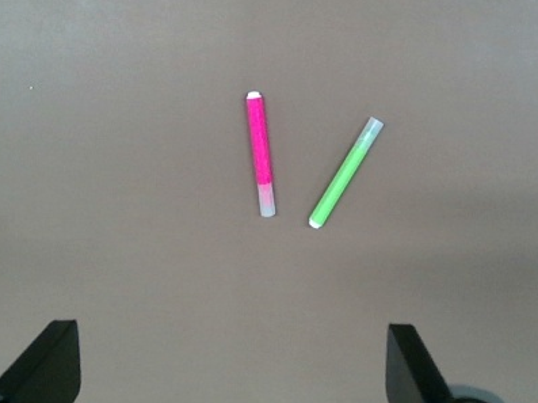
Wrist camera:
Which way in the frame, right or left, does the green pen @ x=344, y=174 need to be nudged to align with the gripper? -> left
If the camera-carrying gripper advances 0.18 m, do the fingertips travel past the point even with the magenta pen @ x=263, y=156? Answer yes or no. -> no
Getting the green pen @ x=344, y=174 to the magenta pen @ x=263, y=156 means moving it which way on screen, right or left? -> left
